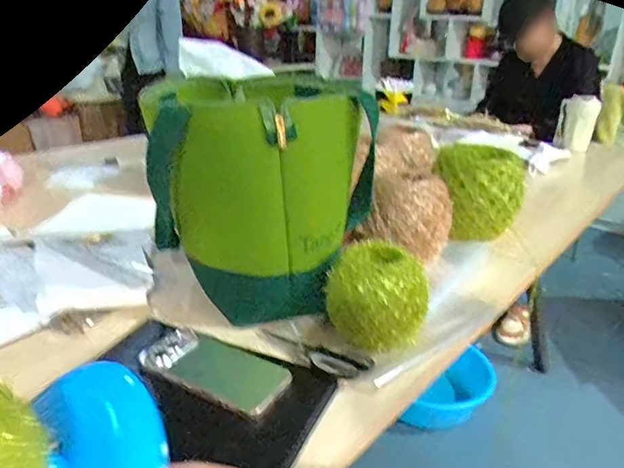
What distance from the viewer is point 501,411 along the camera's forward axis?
5.118 feet

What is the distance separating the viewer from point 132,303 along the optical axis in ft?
2.29

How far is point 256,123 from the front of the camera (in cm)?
59.3

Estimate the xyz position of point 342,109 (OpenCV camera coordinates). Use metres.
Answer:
(0.039, -0.158, 0.658)

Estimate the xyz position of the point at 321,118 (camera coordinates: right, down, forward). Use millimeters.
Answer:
(11, -142, 637)

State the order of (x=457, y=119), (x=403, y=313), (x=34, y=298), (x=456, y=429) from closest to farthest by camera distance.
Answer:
1. (x=403, y=313)
2. (x=34, y=298)
3. (x=456, y=429)
4. (x=457, y=119)

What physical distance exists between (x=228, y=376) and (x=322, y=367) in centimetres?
10.5

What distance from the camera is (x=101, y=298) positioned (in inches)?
27.03

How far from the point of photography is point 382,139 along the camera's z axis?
3.553 ft

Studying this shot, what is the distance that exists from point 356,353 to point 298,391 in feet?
0.34

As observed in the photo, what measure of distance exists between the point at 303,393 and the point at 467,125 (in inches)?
58.43

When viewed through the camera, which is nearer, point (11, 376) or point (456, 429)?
point (11, 376)

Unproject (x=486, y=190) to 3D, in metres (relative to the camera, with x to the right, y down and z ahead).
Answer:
(0.305, -0.075, 0.907)

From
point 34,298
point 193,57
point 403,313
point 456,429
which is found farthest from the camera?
point 456,429

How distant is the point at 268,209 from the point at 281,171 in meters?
0.06

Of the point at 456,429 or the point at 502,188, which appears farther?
the point at 456,429

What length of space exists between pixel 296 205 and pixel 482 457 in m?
1.26

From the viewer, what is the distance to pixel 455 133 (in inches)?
69.88

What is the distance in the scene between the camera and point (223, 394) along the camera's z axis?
1.741ft

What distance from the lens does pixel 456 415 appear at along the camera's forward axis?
1.53 metres

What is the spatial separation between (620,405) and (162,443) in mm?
1727

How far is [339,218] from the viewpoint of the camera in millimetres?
724
